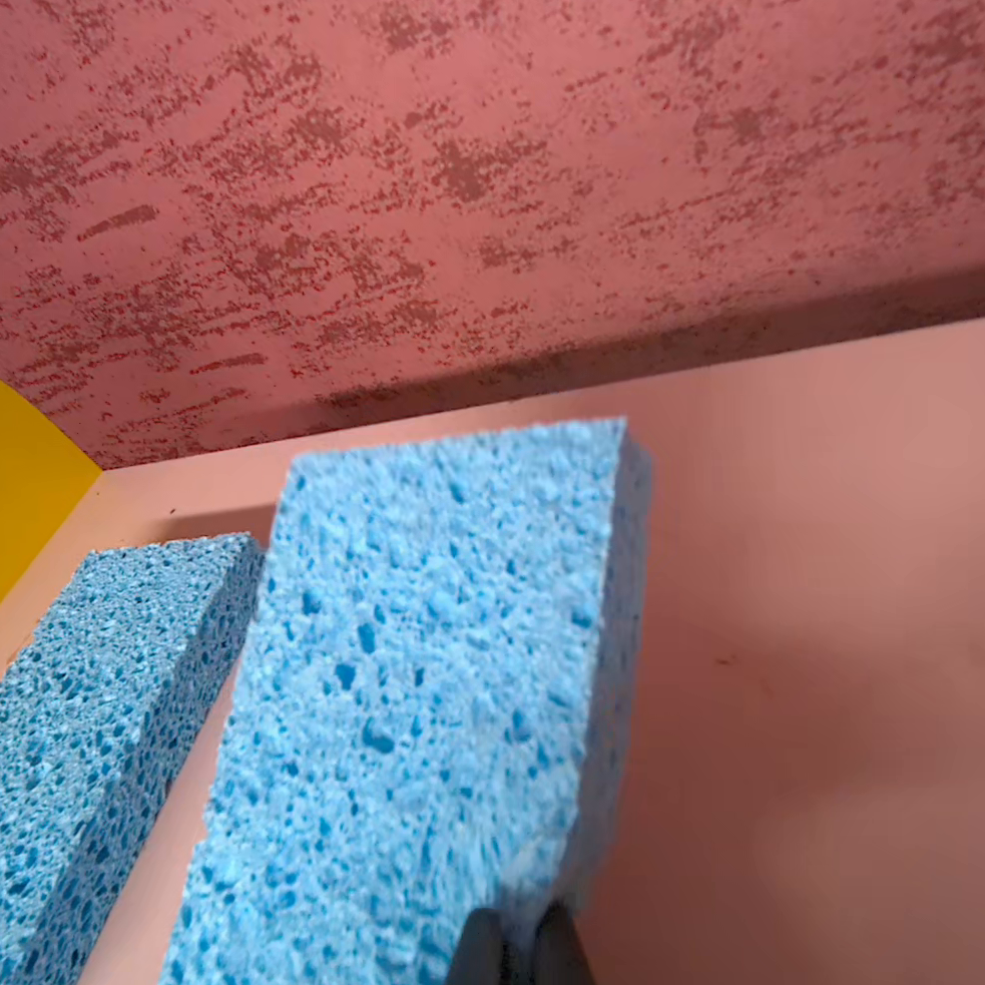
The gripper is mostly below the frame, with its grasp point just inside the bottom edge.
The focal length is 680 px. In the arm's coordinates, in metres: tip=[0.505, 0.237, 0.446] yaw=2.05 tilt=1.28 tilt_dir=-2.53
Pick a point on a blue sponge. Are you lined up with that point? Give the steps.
Blue sponge: at (421, 706)
Spot straight below the gripper: (498, 948)
Offset right in the picture ~ -0.002 m
Offset up in the picture ~ 0.024 m
Picture right, in the arm's axes = (cos(yaw), sin(yaw)) = (cos(2.05), sin(2.05)) = (-0.461, 0.887)
Picture up, in the arm's axes = (-sin(yaw), cos(yaw)) = (-0.887, -0.461)
Move = offset right * picture right + offset up * picture up = -0.002 * (-0.461, 0.887) + 0.024 * (-0.887, -0.461) = (-0.020, -0.013) m
New position = tip + move = (0.505, 0.237) + (-0.020, -0.013) = (0.485, 0.224) m
Distance to move = sqrt((-0.020)**2 + (-0.013)**2) = 0.024 m
Lined up (within 0.02 m)? 0.024 >= 0.02, so no
